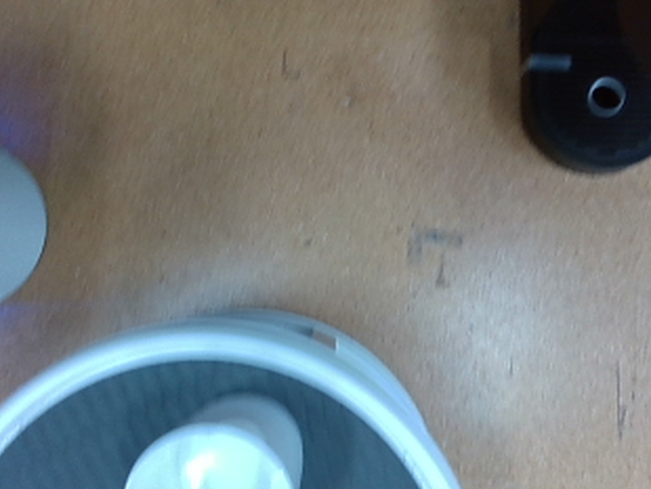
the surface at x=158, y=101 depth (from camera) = 0.543 m
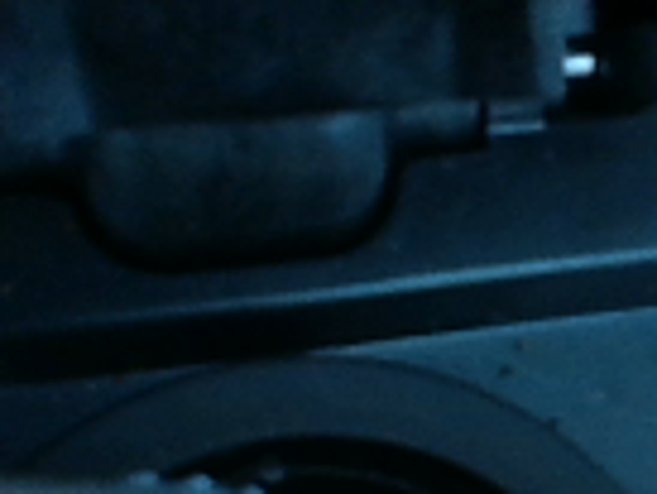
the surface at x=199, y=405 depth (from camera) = 0.103 m
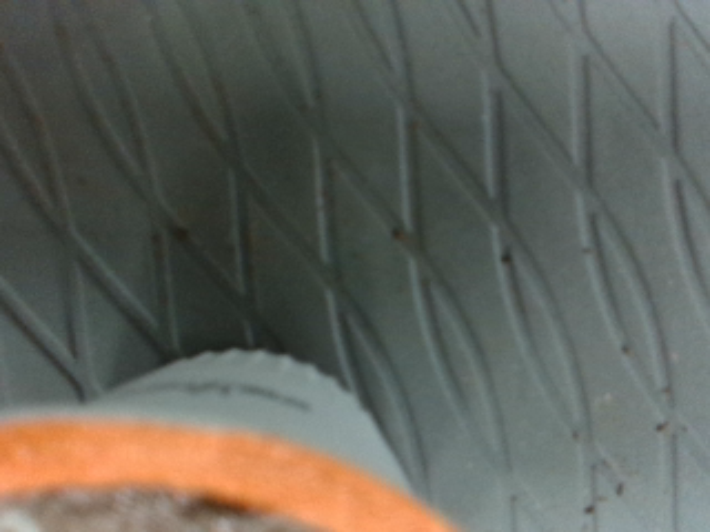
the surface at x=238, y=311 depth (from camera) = 0.076 m
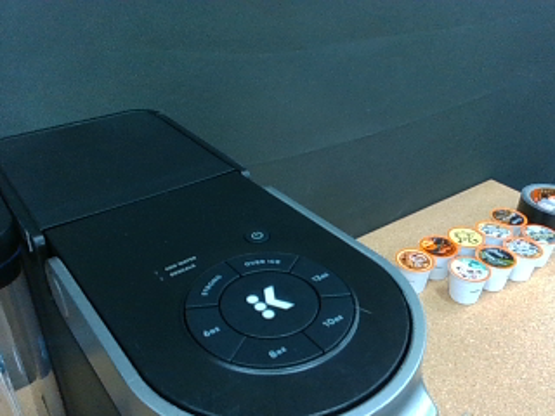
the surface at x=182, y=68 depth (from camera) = 0.494 m
